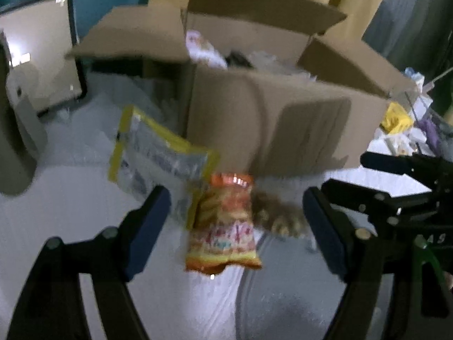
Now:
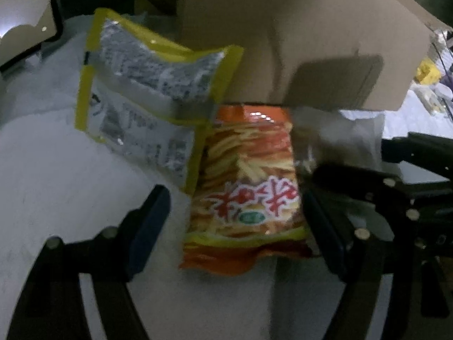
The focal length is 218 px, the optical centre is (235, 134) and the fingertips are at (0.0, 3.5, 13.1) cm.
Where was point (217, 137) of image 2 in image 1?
[206, 198]
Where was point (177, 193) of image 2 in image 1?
[181, 228]
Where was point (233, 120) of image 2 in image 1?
[215, 186]
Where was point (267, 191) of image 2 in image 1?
[233, 230]
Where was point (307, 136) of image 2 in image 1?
[264, 199]
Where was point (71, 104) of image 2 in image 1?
[104, 162]
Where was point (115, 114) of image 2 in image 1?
[141, 177]
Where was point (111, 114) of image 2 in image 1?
[138, 177]
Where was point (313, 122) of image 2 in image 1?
[271, 188]
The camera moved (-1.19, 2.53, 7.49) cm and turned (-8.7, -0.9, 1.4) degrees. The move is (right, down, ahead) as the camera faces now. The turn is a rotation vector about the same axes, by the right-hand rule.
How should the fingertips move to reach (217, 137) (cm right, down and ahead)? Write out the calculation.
Match in image 1: (206, 198)
Lens distortion: too large to triangulate
Estimated depth ≈ 11.5 cm
Right of the camera = (x - centre x) * depth / focal length = (217 - 235) * 11.5 / 218 = -0.9 cm
Down from the camera = (y - centre y) * depth / focal length = (137 - 134) * 11.5 / 218 = 0.2 cm
Offset = (right, down, depth) - fingertips = (-0.9, 0.2, 11.5) - (0.0, 3.5, 13.1) = (-0.9, -3.3, -1.6) cm
If I closed now, would that point be between the fingertips? no
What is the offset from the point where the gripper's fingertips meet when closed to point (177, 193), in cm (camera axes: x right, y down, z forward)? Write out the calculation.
Match in image 1: (181, 228)
Lens distortion: too large to triangulate
Estimated depth ≈ 12.0 cm
Right of the camera ≈ -3.4 cm
Down from the camera ≈ 3.4 cm
Offset = (right, down, depth) - fingertips = (-3.4, 3.4, 12.0) - (0.0, 3.5, 13.1) = (-3.4, -0.1, -1.1) cm
If I closed now, would that point be between the fingertips? maybe
